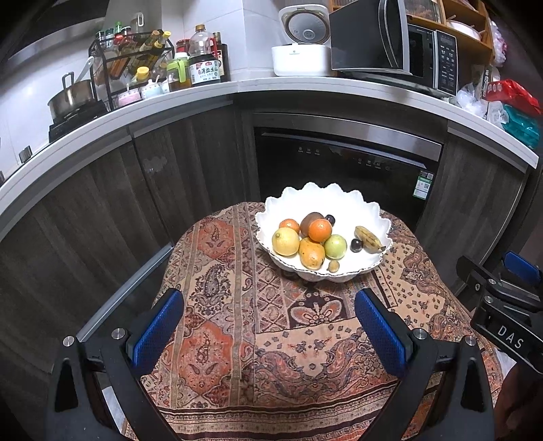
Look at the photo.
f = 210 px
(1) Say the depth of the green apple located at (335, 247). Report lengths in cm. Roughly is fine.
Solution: 39 centimetres
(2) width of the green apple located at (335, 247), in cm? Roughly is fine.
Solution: 5 centimetres
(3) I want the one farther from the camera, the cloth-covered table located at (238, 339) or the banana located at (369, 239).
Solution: The banana
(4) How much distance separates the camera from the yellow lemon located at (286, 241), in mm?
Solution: 387 millimetres
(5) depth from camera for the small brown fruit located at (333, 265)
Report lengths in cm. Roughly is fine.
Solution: 38 centimetres
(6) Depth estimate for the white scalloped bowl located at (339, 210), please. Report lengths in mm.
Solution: 500 millimetres
